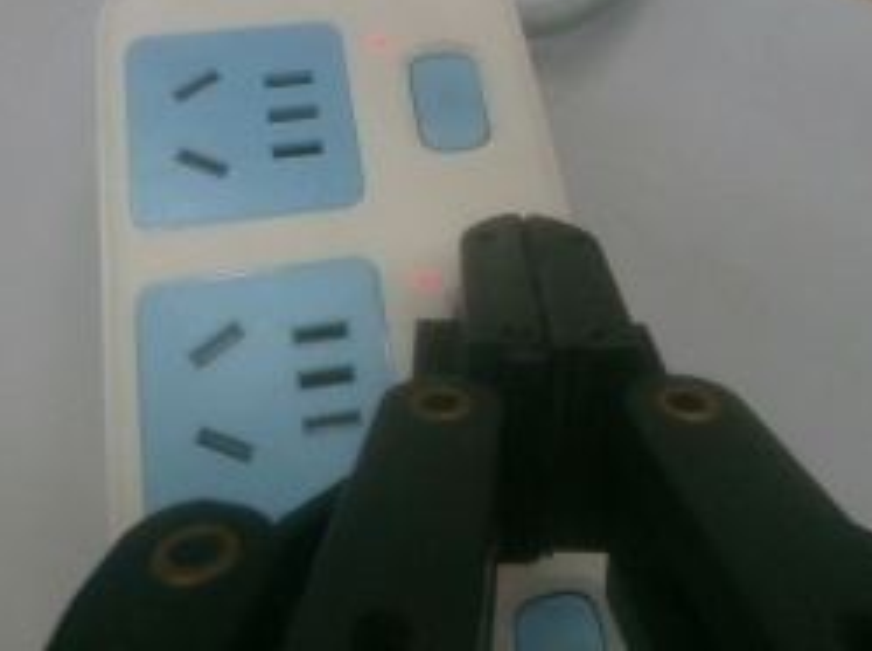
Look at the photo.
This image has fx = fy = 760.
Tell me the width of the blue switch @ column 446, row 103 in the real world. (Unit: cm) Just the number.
1.2

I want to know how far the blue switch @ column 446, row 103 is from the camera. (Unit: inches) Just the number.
4.9

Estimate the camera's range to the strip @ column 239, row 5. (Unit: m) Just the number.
0.127

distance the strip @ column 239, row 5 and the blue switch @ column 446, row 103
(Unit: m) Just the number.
0.039

